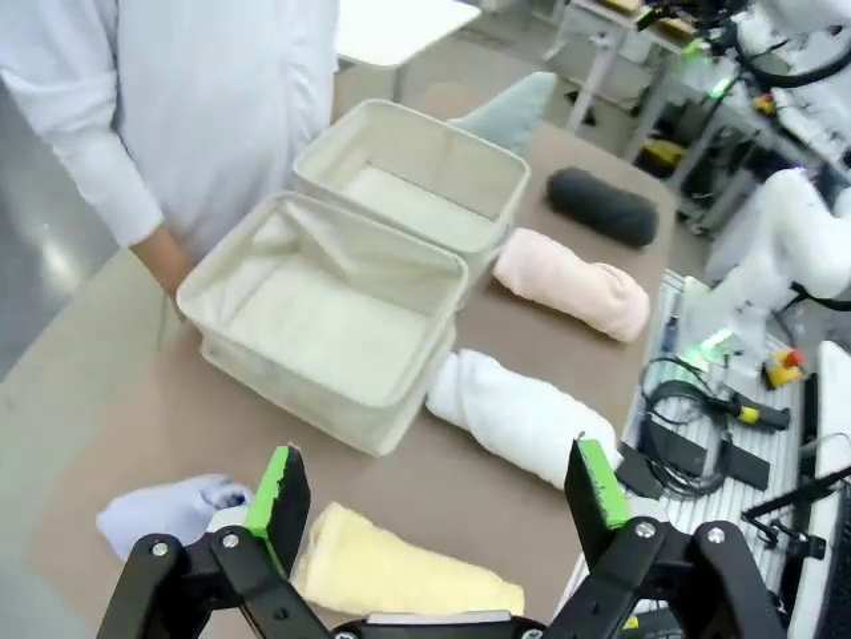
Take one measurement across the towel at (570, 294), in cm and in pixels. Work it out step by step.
True span ≈ 7.8 cm
Opposite edges: (562, 312), (585, 262)
Span in pixels = √((585 - 562)² + (312 - 262)²) = 55 px
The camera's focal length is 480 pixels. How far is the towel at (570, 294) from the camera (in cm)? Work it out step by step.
Depth = focal length · true span / span in pixels = 480 · 7.8 / 55 = 68.1 cm
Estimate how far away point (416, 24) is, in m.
1.205
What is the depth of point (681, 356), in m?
0.881
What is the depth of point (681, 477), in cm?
73.2
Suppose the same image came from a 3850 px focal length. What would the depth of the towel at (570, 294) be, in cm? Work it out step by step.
Depth = focal length · true span / span in pixels = 3850 · 7.8 / 55 = 546.0 cm
